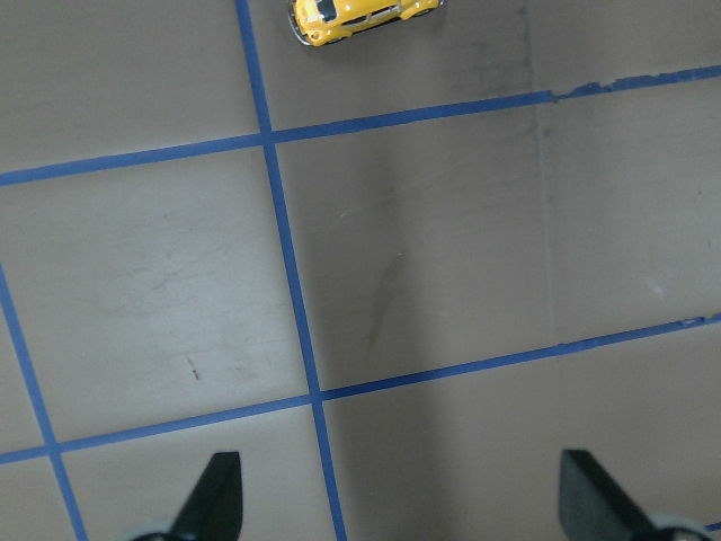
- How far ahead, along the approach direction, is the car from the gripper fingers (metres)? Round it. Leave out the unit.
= 0.26
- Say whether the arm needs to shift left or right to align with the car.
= left
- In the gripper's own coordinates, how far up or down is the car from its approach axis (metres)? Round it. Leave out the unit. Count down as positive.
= -0.22
